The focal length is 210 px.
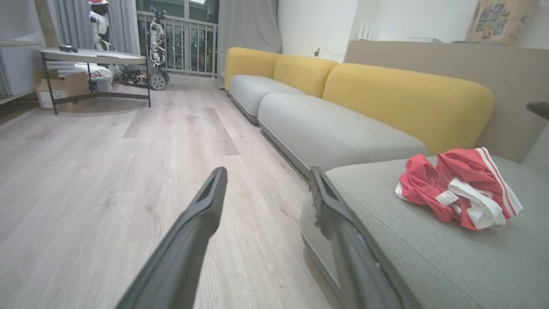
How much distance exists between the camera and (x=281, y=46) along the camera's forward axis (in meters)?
3.577

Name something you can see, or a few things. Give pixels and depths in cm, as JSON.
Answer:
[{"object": "clothing", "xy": [455, 193], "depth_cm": 42.9}, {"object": "seat", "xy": [408, 253], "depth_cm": 39.9}]

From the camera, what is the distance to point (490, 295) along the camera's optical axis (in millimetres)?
314

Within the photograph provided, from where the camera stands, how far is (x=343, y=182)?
59.1 cm

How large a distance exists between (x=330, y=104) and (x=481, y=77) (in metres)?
0.869

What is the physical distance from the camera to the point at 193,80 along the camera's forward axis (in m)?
3.583

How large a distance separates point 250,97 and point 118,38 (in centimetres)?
242.6

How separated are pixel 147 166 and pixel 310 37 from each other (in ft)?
8.235

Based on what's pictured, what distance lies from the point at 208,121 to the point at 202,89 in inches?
65.51

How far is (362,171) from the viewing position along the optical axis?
2.062ft

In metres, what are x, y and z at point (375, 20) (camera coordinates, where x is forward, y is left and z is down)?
(2.100, -1.043, -1.288)

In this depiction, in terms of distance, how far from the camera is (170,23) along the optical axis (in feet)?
10.895

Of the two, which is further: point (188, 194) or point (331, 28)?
point (331, 28)

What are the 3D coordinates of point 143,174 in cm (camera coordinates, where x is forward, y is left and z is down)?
(106.1, 66.3, 14.3)

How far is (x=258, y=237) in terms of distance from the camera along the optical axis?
2.612 ft

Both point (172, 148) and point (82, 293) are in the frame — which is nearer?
point (82, 293)

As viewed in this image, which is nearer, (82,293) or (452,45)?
(82,293)

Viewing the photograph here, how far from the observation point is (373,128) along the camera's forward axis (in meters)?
1.094
